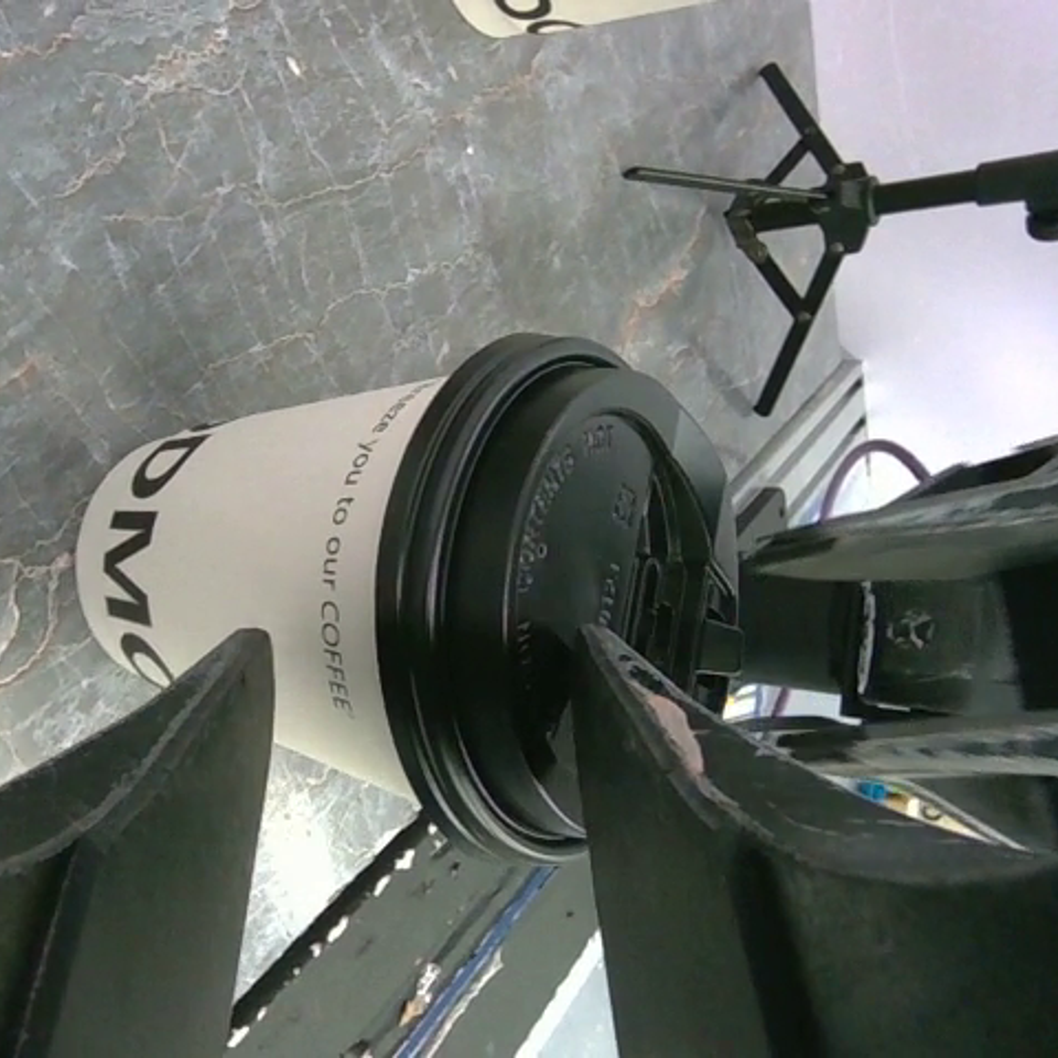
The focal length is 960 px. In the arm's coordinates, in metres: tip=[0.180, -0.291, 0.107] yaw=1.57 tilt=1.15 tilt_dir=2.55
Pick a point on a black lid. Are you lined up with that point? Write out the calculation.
Black lid: pixel (549, 519)
Spot straight below the gripper: (419, 650)
Gap right in the image ~ 0.007 m
Gap up in the image ~ 0.020 m
Image right, in the arm's axes = (cos(yaw), sin(yaw)) = (cos(1.57), sin(1.57)) = (0.001, 1.000)
Image up, in the arm's axes = (-sin(yaw), cos(yaw)) = (-1.000, 0.001)
Move = gap right * image right + gap up * image up = 0.007 * (0.001, 1.000) + 0.020 * (-1.000, 0.001) = (-0.020, 0.007) m
New position = tip + move = (0.180, -0.291) + (-0.020, 0.007) = (0.160, -0.284) m
Distance to move = sqrt((-0.020)**2 + 0.007**2) = 0.021 m
Lined up (within 0.02 m)? 0.021 >= 0.02, so no
